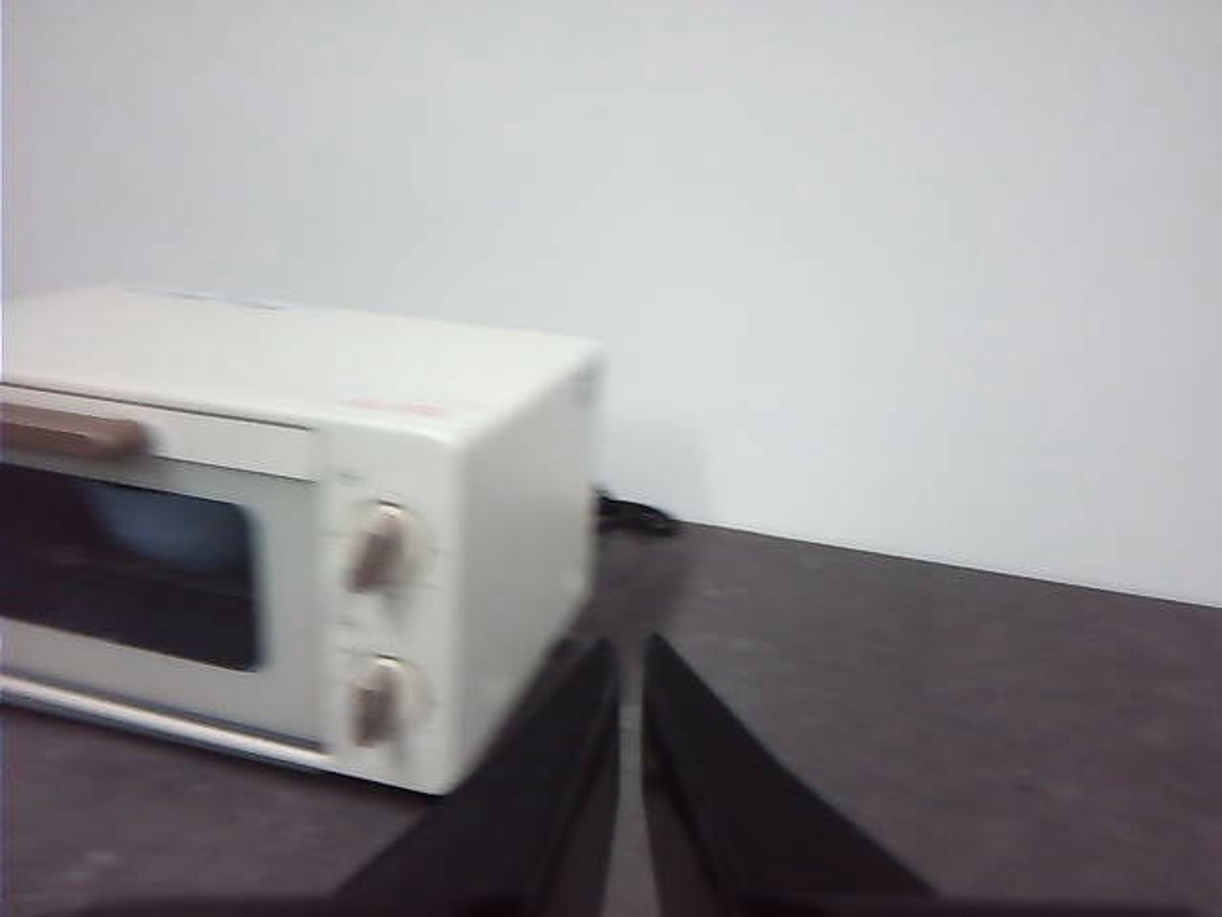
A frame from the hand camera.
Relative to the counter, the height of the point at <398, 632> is 4.3 in.
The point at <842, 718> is 0.0 in above the counter.
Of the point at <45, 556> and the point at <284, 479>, the point at <284, 479> is higher.
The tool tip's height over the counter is 9.7 in.
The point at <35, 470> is 6.0 in above the counter.
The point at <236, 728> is 1.4 in above the counter.
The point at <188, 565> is 4.6 in above the counter.
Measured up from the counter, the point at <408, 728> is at 2.4 in.
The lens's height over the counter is 12.4 in.
